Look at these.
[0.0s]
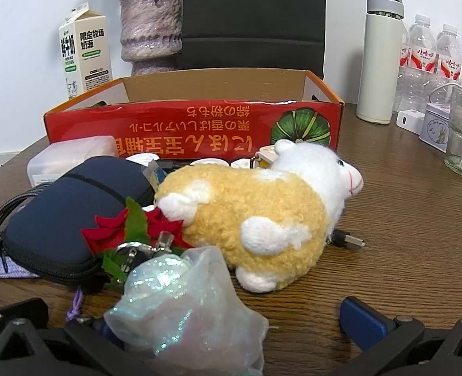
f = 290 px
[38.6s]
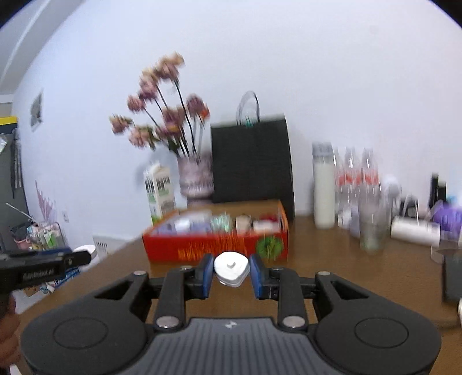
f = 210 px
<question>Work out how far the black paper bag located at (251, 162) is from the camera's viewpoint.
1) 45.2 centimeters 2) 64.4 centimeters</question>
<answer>2</answer>
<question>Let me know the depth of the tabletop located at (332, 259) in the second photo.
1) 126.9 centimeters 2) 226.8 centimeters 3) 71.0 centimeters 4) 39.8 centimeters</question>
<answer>4</answer>
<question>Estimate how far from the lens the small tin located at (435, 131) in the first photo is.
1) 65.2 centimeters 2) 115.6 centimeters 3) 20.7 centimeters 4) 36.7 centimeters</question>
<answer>4</answer>
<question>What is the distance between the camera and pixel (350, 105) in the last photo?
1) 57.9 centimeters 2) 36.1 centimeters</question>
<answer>1</answer>
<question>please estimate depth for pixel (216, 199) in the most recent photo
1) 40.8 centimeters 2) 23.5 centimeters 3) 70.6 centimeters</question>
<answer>3</answer>
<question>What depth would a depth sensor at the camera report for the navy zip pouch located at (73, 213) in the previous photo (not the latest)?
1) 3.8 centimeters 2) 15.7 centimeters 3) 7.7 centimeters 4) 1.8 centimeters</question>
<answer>2</answer>
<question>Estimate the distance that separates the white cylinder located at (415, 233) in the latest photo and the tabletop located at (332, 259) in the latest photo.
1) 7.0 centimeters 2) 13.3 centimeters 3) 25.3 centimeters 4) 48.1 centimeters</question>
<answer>3</answer>
